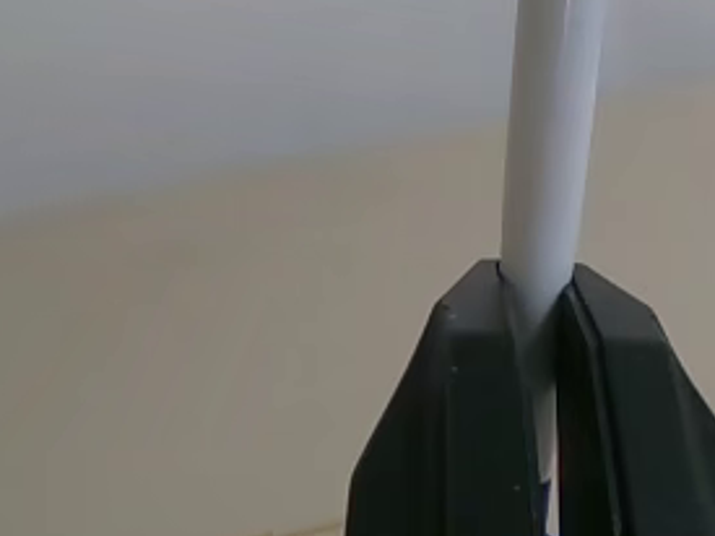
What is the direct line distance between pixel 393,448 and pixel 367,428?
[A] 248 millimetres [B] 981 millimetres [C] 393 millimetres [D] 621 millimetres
[C] 393 millimetres
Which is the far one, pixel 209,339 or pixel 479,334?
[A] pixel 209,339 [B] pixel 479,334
[A] pixel 209,339
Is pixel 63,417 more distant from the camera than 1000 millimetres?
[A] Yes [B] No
[B] No
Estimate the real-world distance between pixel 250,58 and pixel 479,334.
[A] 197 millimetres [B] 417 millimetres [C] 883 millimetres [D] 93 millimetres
[C] 883 millimetres
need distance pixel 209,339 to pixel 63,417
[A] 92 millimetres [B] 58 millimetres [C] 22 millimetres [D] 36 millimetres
[A] 92 millimetres
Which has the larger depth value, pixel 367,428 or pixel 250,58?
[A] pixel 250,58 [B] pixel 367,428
[A] pixel 250,58
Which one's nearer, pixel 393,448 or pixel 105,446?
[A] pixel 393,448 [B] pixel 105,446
[A] pixel 393,448
